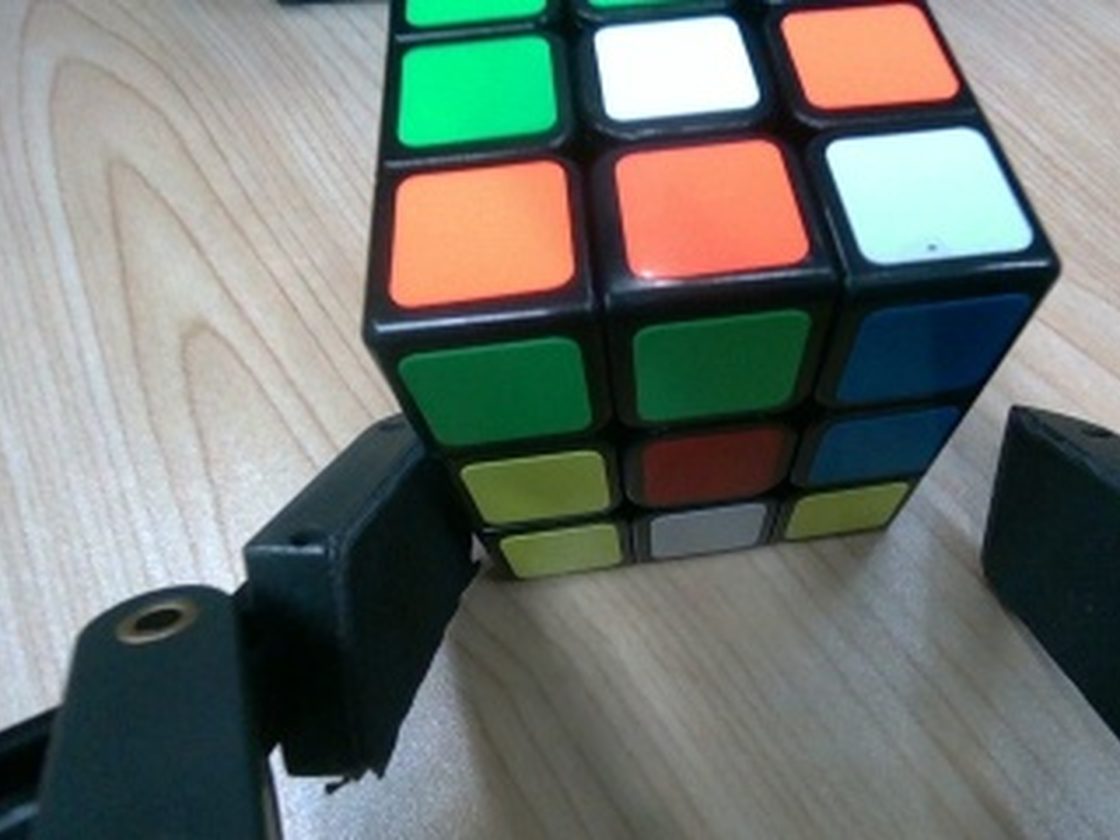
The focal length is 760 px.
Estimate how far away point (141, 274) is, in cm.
13.4
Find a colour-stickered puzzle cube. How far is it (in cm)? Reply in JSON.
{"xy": [712, 271], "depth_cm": 5.3}
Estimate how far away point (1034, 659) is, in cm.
9.8
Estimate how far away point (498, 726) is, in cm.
9.5
